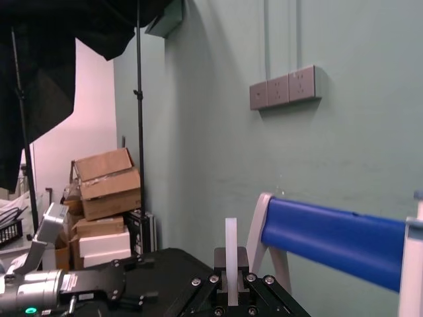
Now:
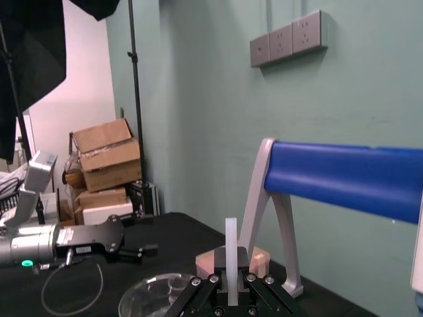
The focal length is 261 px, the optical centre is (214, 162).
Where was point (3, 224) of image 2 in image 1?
[12, 272]
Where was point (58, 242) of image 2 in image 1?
[62, 288]
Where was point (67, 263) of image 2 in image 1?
[70, 311]
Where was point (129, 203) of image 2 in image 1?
[127, 233]
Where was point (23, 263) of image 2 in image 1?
[27, 311]
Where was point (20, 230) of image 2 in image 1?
[26, 276]
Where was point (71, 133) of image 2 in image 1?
[73, 161]
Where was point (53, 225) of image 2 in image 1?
[58, 271]
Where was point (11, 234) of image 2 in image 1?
[18, 281]
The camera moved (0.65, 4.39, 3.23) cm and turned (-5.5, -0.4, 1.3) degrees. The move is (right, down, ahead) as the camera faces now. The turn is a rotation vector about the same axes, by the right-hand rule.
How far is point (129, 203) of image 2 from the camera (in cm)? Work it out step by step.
Match in image 1: (127, 233)
Lens distortion: small
Without the rotation = (127, 233) rotated by (5.5, 0.4, -1.3) degrees = (132, 208)
Disparity in y = 208 - 203 = 5 px, too small to triangulate
Estimated depth ≈ 173.7 cm
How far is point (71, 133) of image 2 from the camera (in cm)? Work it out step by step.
Match in image 1: (73, 161)
Lens distortion: small
Without the rotation = (73, 161) rotated by (5.5, 0.4, -1.3) degrees = (74, 139)
Disparity in y = 139 - 133 = 6 px, too small to triangulate
Estimated depth ≈ 173.7 cm
